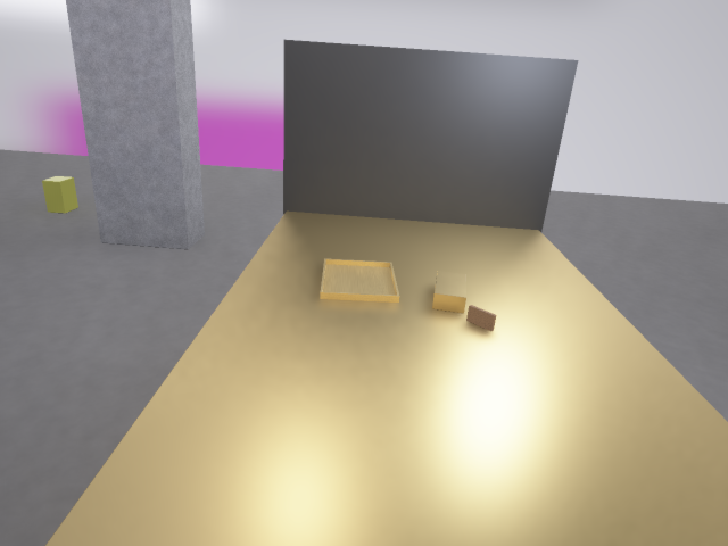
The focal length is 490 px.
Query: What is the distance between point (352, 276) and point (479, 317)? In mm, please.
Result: 344
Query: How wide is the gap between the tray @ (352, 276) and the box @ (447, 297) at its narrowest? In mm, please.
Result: 75
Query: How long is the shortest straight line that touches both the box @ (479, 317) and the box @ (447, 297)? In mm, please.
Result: 28
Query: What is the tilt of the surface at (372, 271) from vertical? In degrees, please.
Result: 88
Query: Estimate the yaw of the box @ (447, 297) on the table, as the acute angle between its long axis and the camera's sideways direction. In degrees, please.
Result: 79
